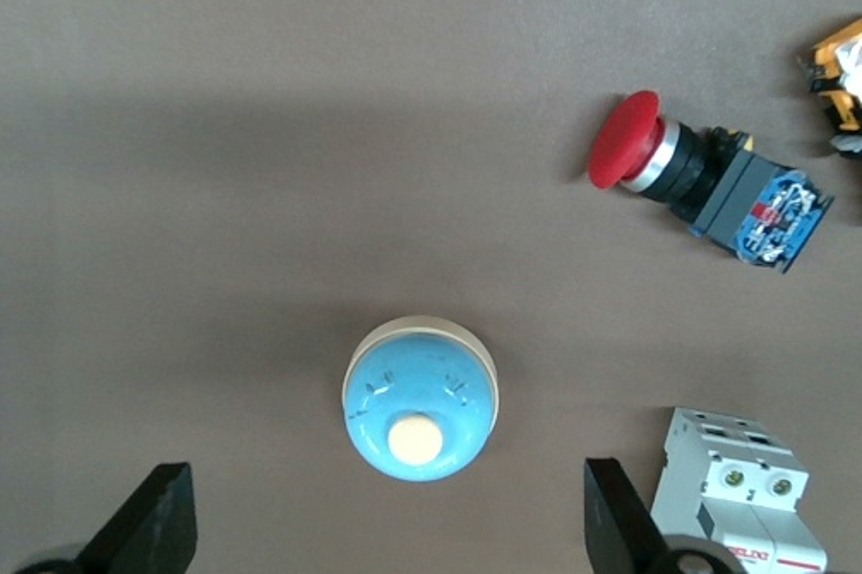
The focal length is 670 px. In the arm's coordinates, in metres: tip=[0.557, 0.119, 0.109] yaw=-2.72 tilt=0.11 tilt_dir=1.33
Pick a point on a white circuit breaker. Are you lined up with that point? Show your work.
White circuit breaker: pixel (730, 489)
Spot straight below the gripper: (418, 338)
Error right in the image ≈ 0.114 m
Error up in the image ≈ -0.050 m
Image right, in the arm's axes = (cos(yaw), sin(yaw)) = (cos(-2.72), sin(-2.72)) = (-0.912, -0.409)
Image up, in the arm's axes = (-sin(yaw), cos(yaw)) = (0.409, -0.912)
Move = error right * image right + error up * image up = 0.114 * (-0.912, -0.409) + (-0.050) * (0.409, -0.912) = (-0.124, -0.001) m
Goal = tip + move = (0.557, 0.119) + (-0.124, -0.001) = (0.433, 0.118) m
Distance to move = sqrt((-0.124)^2 + (-0.001)^2) = 0.124 m
Lined up (within 0.02 m)? 0.124 >= 0.02, so no
